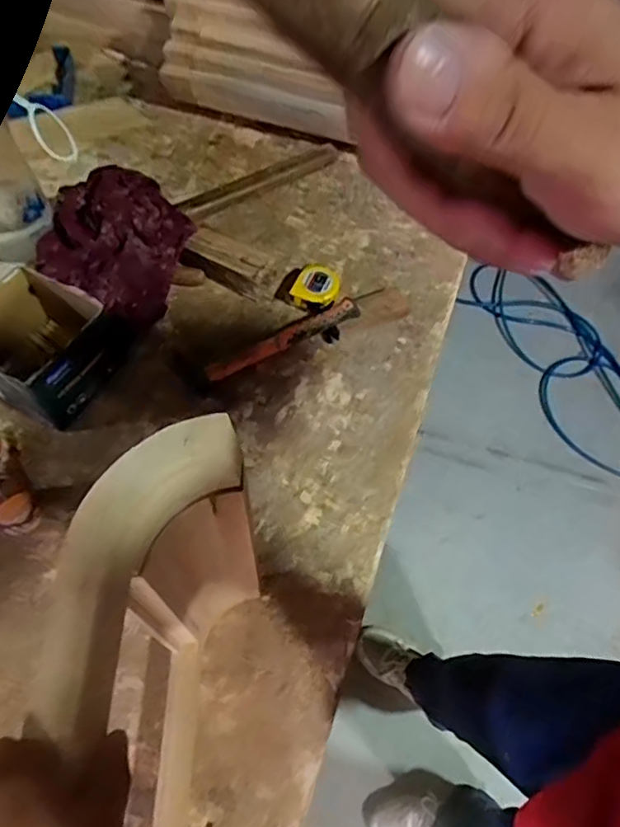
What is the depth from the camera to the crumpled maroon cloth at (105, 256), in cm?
86.2
